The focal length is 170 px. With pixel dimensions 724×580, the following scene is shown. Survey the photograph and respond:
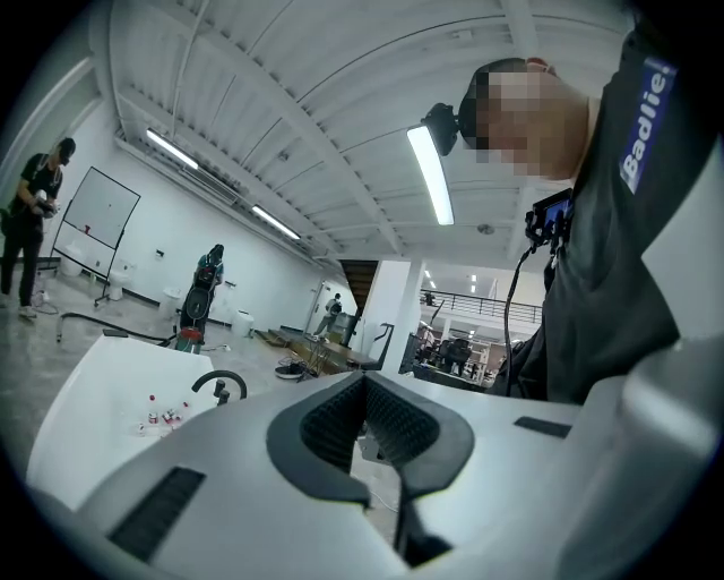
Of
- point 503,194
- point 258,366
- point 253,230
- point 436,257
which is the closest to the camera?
point 503,194

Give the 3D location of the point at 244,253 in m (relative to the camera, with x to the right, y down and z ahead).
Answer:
(-3.093, -0.953, 3.916)

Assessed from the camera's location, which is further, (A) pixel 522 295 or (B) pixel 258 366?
(A) pixel 522 295

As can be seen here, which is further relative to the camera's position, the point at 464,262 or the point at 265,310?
the point at 265,310

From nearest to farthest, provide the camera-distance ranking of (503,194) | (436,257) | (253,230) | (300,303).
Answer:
(503,194) → (436,257) → (253,230) → (300,303)

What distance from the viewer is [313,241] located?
4416mm

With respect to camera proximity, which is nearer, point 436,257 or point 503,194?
point 503,194

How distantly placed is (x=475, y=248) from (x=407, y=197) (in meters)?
1.536

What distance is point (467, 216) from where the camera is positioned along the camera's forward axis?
2.086 metres

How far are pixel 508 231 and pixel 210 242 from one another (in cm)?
582.3

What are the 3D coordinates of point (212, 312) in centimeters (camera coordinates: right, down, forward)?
(-371.1, 55.9, 338.5)

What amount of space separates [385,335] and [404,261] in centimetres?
162.9

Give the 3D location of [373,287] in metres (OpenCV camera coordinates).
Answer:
(0.243, -0.050, 3.728)

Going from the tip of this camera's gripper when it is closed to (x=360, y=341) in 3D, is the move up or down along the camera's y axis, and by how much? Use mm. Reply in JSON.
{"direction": "down", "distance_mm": 1052}

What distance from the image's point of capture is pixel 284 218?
372.0 centimetres

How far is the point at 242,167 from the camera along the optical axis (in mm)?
2223

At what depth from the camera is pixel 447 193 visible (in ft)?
4.885

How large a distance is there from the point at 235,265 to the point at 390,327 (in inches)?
162.52

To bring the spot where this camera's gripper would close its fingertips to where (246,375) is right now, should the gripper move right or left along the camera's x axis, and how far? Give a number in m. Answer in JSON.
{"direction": "left", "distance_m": 1.644}

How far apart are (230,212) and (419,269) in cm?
434.5

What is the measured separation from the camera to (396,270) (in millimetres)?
3971

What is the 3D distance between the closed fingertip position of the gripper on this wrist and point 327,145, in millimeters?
2277

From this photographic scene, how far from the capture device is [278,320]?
4.967 metres

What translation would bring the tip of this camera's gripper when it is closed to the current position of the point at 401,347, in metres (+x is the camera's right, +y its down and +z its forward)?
(0.657, 0.954, 2.738)

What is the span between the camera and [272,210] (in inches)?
136.35

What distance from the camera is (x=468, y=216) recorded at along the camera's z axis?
6.815 ft

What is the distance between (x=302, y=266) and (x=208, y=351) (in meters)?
3.784
